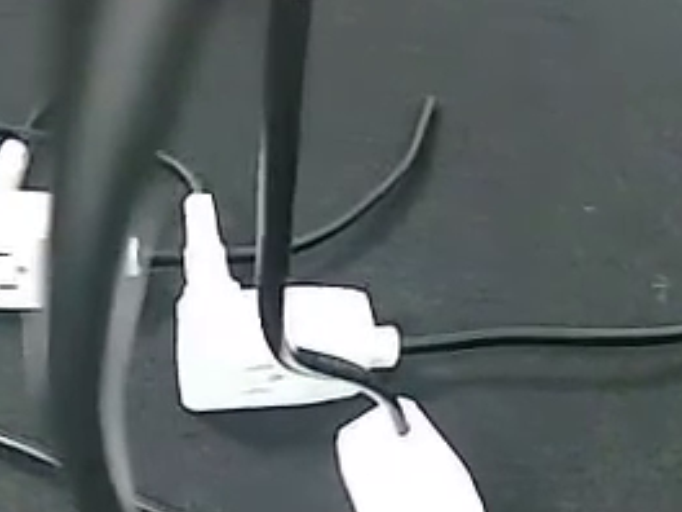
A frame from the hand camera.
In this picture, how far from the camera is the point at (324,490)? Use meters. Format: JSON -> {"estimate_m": 0.276}
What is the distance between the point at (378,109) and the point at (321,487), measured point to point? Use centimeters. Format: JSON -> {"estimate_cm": 12.9}
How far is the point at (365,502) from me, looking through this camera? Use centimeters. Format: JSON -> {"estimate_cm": 25.5}
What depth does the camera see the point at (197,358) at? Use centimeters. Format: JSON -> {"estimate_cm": 28.7}
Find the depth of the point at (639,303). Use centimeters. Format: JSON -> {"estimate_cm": 31.4}
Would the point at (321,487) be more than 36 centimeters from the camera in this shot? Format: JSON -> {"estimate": false}
